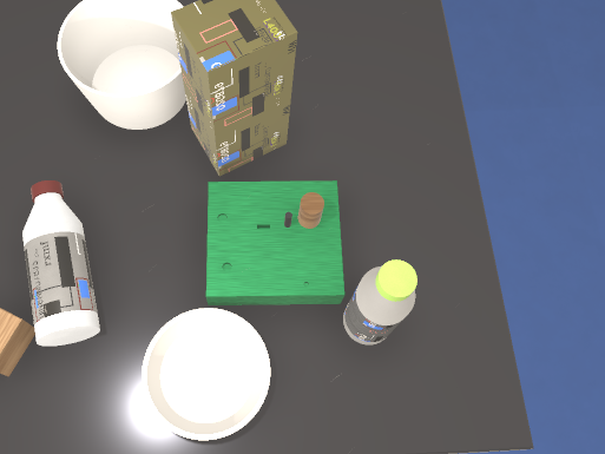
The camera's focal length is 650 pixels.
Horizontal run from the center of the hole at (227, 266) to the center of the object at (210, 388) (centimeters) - 10 cm
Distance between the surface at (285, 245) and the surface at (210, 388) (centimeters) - 15 cm
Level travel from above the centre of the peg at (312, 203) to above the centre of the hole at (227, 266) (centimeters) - 9 cm
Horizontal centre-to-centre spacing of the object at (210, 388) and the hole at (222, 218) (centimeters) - 14 cm
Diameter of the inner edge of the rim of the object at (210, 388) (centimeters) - 11 cm
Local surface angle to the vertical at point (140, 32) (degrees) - 9°
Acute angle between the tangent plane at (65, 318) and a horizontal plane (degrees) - 11°
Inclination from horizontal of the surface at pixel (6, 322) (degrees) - 0°
